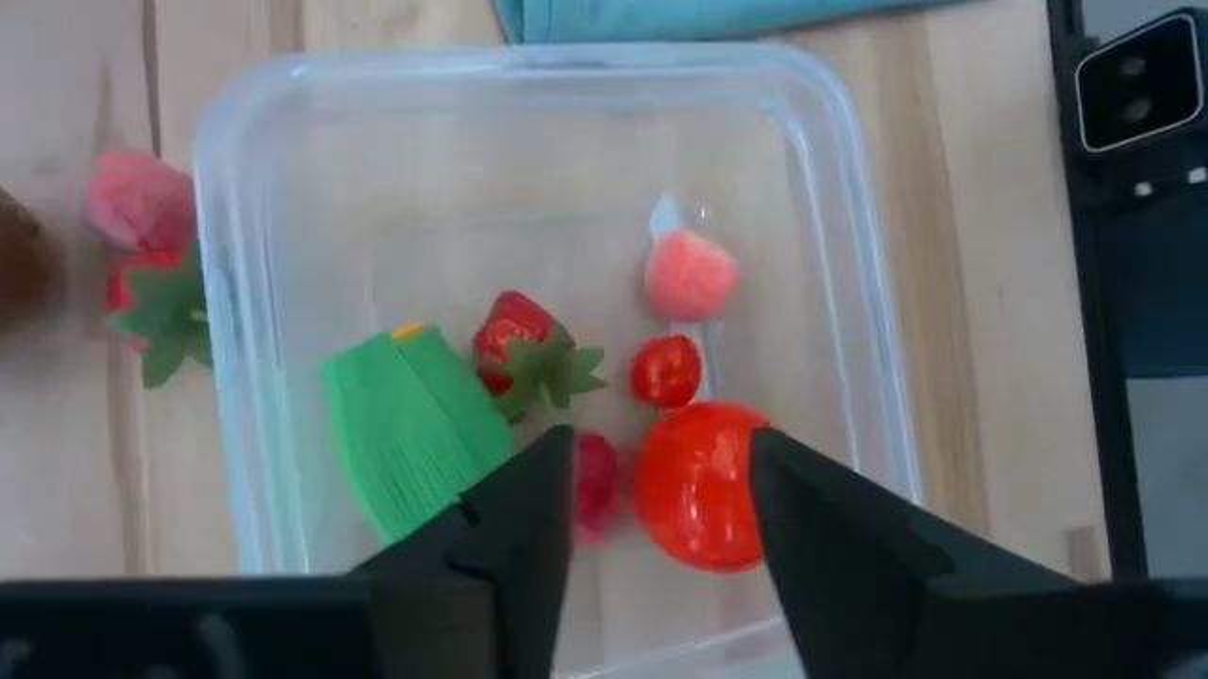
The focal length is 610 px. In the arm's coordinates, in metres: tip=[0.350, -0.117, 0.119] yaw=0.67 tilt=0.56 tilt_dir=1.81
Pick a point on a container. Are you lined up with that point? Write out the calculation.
Container: pixel (852, 283)
Where the gripper would land: (559, 446)
Gap right in the picture ≈ 0.121 m
Gap up in the picture ≈ 0.066 m
Picture right, in the arm's axes = (cos(yaw), sin(yaw)) = (cos(0.67), sin(0.67)) = (0.784, 0.621)
Picture up, in the arm's axes = (-sin(yaw), cos(yaw)) = (-0.621, 0.784)
Move = gap right * picture right + gap up * picture up = 0.121 * (0.784, 0.621) + 0.066 * (-0.621, 0.784) = (0.054, 0.127) m
New position = tip + move = (0.350, -0.117) + (0.054, 0.127) = (0.404, 0.010) m
Length of the move = sqrt(0.054^2 + 0.127^2) = 0.138 m
Lined up (within 0.02 m)? 0.138 >= 0.02, so no
